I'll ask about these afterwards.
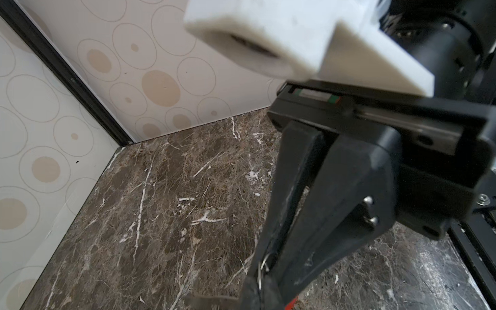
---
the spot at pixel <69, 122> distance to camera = 625 mm
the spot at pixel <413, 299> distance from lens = 240 mm
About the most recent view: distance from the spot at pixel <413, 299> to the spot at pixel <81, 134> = 790 mm
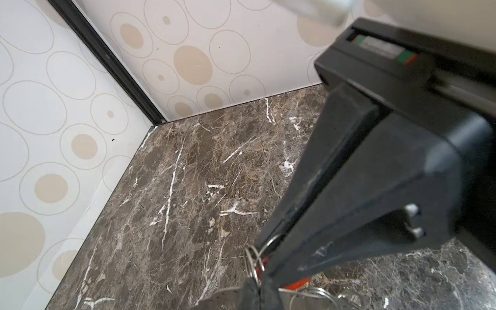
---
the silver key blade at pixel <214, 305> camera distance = 301 mm
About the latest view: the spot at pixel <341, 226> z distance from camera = 75 mm
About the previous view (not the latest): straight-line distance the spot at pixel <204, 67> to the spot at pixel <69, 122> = 385 mm
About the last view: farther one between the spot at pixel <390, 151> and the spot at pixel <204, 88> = the spot at pixel <204, 88>
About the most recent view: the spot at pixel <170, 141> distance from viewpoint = 611 mm
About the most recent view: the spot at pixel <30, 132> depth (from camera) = 478 mm
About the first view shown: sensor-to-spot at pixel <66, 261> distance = 467 mm
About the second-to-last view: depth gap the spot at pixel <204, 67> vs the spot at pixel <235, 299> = 317 mm
